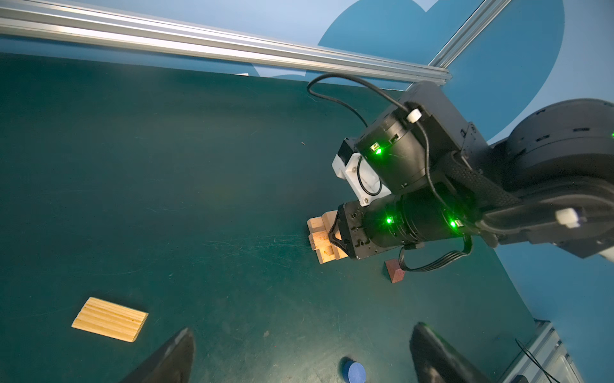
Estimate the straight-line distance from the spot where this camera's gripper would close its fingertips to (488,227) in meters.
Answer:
0.15

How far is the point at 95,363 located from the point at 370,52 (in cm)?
72.8

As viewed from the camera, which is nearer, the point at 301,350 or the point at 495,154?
the point at 495,154

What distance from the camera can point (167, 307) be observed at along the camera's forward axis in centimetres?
26.7

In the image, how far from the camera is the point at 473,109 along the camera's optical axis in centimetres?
60.6

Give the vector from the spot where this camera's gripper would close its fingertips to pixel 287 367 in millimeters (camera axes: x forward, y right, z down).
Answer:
(202, -19, 149)

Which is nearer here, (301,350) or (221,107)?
(301,350)

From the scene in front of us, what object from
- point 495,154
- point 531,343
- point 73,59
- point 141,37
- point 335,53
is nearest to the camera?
point 495,154

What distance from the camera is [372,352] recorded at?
35.0 centimetres

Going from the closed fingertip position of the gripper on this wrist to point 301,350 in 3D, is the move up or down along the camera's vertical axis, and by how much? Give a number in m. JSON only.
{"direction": "down", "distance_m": 0.135}

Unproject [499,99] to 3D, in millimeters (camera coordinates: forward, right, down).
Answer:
(553, 508, -271)

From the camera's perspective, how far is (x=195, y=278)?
0.951 ft

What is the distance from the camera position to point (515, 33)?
0.51 metres

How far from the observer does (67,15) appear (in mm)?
266

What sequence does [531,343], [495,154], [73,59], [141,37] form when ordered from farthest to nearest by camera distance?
[531,343], [73,59], [141,37], [495,154]

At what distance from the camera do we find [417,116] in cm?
14.9

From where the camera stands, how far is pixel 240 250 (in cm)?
32.5

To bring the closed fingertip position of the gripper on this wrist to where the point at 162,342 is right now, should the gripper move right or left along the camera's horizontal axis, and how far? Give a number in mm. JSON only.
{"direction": "left", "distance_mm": 165}

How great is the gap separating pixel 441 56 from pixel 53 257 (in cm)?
91.3

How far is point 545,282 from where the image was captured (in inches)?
20.73

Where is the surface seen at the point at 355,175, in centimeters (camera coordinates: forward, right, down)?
(24.1, 6.0, -3.8)

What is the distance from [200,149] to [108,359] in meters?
0.28

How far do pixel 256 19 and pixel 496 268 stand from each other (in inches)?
30.02

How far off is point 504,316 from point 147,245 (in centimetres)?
73.4

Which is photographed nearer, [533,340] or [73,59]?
[73,59]

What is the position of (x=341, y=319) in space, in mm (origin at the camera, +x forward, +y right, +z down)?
(349, 63, 162)

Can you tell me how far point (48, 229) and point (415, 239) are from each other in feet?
1.34
